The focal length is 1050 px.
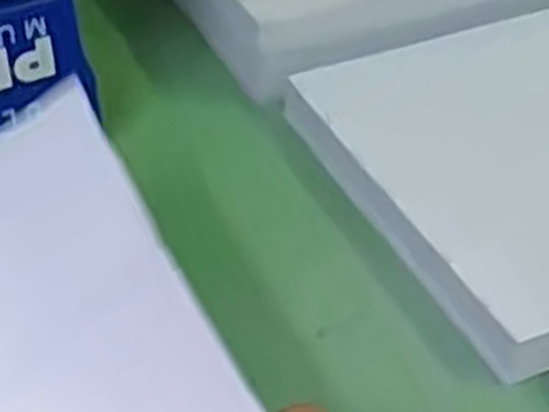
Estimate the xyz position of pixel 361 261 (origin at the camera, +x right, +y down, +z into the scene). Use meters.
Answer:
(0.042, 0.027, 0.515)

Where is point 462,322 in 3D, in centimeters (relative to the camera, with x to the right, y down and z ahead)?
(8.3, 5.1, 47.9)

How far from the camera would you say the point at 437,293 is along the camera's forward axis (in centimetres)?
48.7

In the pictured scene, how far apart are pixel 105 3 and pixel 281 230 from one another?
250 mm

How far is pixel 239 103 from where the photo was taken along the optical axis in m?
0.62

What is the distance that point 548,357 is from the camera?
471mm

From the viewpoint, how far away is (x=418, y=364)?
47.1cm

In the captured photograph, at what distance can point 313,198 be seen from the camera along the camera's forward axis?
551 mm

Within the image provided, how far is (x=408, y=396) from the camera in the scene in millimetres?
456

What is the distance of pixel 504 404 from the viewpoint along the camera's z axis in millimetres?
456

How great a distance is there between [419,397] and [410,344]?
0.03m

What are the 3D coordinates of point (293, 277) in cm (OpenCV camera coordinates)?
(0.9, 3.3, 50.5)

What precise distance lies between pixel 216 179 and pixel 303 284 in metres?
0.09

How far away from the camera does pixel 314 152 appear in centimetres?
57.4

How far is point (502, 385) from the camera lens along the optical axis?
18.23 inches
